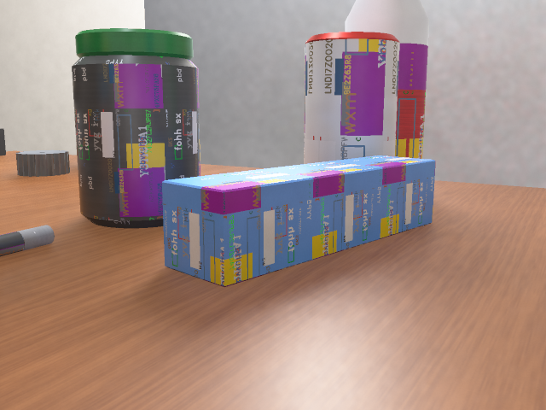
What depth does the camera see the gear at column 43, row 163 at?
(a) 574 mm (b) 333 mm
(a) 574 mm
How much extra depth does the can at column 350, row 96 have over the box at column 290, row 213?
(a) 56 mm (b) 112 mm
(b) 112 mm
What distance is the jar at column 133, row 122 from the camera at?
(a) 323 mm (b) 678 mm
(a) 323 mm
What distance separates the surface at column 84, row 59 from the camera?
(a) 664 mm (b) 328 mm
(b) 328 mm
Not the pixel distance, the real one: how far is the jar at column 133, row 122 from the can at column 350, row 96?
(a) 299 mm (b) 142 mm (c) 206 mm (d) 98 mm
(b) 142 mm
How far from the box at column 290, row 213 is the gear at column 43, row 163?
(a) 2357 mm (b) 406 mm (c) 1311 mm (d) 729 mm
(b) 406 mm
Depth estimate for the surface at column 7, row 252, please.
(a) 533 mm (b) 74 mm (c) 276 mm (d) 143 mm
(c) 276 mm
